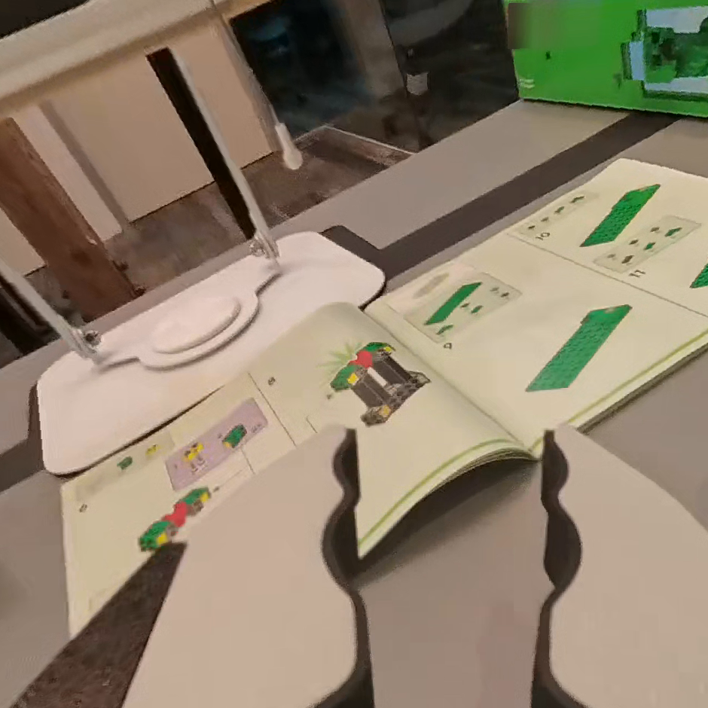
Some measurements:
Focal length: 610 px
[request] What is the true 3D distance from the open instruction booklet seen at (511, 346) to the white stand seen at (198, 331)? (in millimeters)
[reply] 215 mm.
[request] Range to the green Lego box seen at (667, 49)? (in millimeters)
[reply] 416 mm.
[request] Is the camera more than 640 mm away from the white stand seen at (198, 331)? (yes/no)
[reply] No.
[request] If you stretched a string from the spot at pixel (646, 120) straight to the green Lego box seen at (667, 49), how long would it be? (in millimeters)
[reply] 46 mm.
[request] I need the depth offset of the spot at pixel (553, 126) relative to the spot at pixel (581, 614), please. (in millimeters)
[reply] 439 mm.
